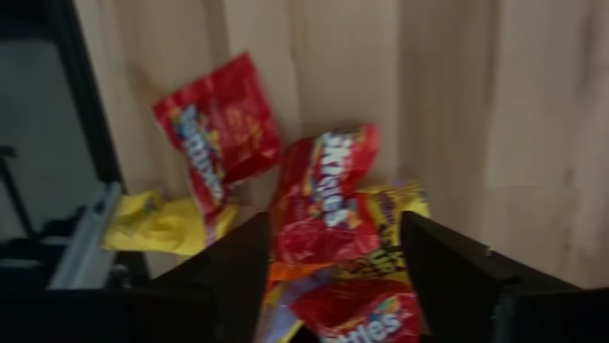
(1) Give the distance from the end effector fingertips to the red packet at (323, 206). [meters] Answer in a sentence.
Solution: The fingertips are 0.041 m from the red packet at (323, 206).
